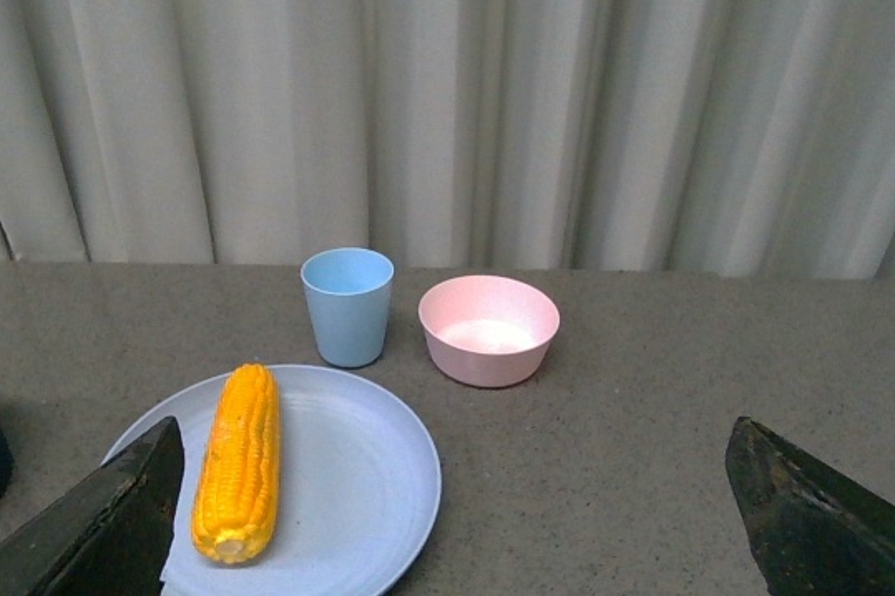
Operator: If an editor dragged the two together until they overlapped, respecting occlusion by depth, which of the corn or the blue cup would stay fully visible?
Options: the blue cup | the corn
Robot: the corn
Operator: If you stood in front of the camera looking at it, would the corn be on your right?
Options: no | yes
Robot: yes
